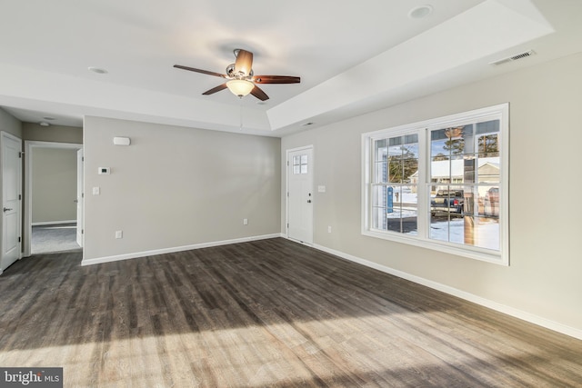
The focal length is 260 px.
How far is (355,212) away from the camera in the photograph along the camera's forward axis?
463 cm

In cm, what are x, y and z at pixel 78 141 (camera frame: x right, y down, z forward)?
(-432, -107, 539)

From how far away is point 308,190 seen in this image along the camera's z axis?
578cm

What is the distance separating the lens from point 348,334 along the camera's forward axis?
8.00ft

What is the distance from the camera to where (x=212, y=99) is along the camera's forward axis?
474 cm

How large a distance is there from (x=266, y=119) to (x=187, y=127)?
1.61 metres

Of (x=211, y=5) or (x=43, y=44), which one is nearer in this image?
(x=211, y=5)

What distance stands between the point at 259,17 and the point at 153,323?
10.2 feet

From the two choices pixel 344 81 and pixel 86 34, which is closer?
pixel 86 34

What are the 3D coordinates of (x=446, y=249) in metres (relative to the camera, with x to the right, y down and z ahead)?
(1.97, 0.70, 3.34)

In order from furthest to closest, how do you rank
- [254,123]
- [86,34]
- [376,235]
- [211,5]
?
[254,123] > [376,235] > [86,34] > [211,5]

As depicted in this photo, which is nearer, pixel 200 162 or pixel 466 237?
pixel 466 237

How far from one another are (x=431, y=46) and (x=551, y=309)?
9.28ft

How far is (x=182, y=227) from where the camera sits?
5379 mm

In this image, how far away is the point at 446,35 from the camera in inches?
101

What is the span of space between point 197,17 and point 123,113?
8.86ft

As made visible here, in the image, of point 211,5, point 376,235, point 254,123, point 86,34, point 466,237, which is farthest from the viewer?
point 254,123

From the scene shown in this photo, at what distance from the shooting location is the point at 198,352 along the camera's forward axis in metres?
2.18

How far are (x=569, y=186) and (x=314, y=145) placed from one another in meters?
3.83

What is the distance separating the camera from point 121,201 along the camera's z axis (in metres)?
4.76

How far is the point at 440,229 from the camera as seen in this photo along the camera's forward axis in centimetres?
353

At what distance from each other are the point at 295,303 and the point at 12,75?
4621 millimetres

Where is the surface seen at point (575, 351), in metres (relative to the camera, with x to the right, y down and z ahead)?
(2.36, 1.31, 2.20)
